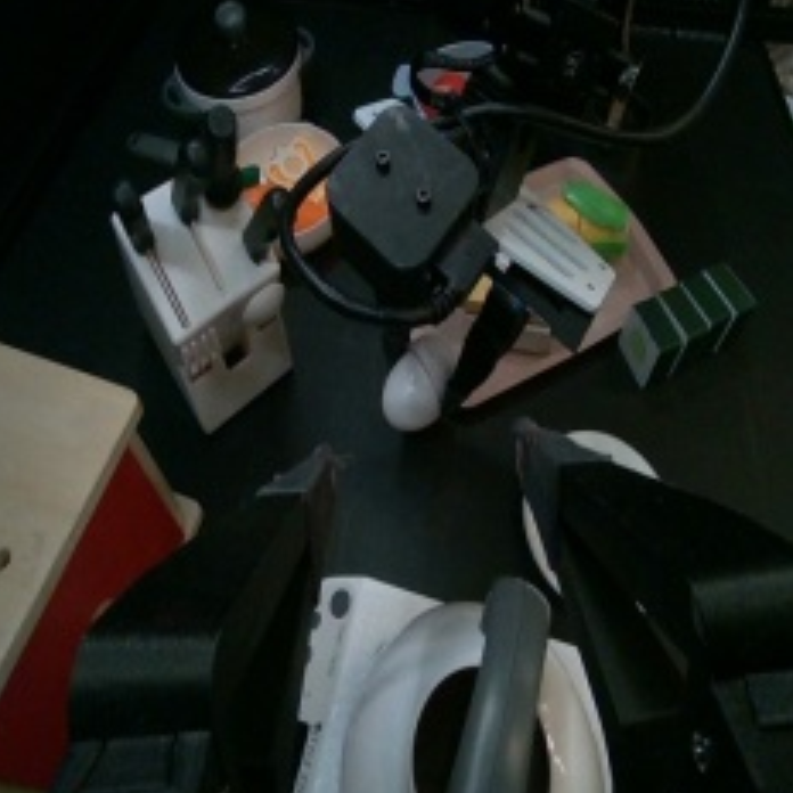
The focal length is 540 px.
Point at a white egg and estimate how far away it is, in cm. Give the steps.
Position in the image: (415, 387)
Opposite edges: (392, 373), (441, 388)
Size in pixels = √((441 - 392)² + (388 - 373)²) = 51 px
Real size ≈ 3.5 cm
Distance from the camera = focal length × real size / size in pixels = 540 × 3.5 / 51 = 37.1 cm
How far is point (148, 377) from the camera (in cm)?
44.2
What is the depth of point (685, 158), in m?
0.561
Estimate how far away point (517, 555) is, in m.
0.374
